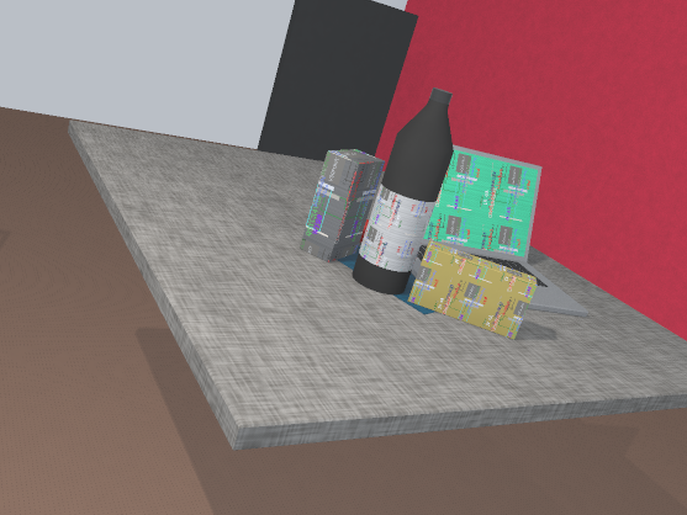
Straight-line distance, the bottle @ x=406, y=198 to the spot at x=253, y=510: 1.239 metres.
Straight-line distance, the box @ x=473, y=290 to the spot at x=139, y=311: 1.989 metres.
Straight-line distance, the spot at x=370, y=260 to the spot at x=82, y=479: 1.216 metres.
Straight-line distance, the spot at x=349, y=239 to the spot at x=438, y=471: 1.434 metres.
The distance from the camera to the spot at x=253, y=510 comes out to 1.884 metres.
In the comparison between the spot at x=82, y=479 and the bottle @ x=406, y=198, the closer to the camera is the bottle @ x=406, y=198.
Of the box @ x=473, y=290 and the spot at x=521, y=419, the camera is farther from the box @ x=473, y=290.
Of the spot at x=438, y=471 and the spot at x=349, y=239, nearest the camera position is the spot at x=349, y=239.
